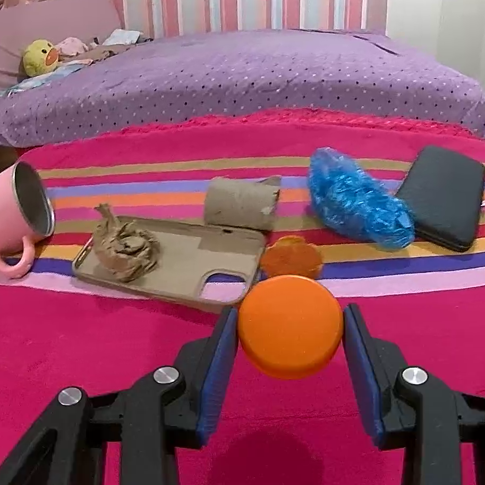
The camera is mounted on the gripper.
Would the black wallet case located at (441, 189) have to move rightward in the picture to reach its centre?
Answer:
no
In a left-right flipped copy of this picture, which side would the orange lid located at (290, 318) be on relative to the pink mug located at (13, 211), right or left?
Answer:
left
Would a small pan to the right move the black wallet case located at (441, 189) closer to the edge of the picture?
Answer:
no
